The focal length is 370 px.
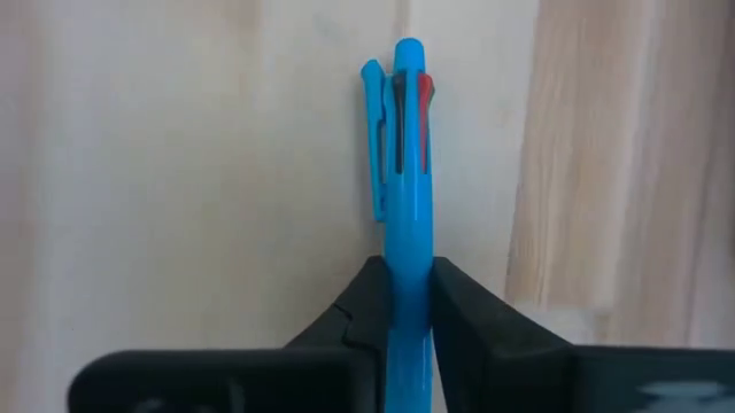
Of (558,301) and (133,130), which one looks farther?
(558,301)

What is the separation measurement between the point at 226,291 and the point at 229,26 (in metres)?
0.075

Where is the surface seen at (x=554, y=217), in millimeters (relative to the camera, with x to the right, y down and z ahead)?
(62, 2, 125)

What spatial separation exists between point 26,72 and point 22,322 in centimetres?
6.5

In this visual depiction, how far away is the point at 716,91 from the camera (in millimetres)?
134

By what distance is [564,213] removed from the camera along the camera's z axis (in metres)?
0.126

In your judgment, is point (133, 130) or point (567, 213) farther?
point (567, 213)

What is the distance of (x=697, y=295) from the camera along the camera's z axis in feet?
0.452

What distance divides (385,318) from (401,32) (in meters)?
0.084

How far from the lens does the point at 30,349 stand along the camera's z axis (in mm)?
99

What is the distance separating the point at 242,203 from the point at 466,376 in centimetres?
7.4

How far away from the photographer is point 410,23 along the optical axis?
11.3 centimetres

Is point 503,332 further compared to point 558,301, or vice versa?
point 558,301

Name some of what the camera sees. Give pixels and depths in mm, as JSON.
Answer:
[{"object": "blue pen", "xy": [407, 149], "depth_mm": 99}]

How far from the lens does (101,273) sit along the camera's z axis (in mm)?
101

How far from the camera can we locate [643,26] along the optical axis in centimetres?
12.8

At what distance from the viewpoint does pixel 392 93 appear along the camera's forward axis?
0.103m

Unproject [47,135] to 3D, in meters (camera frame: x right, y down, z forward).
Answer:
(-0.084, -0.019, 0.097)
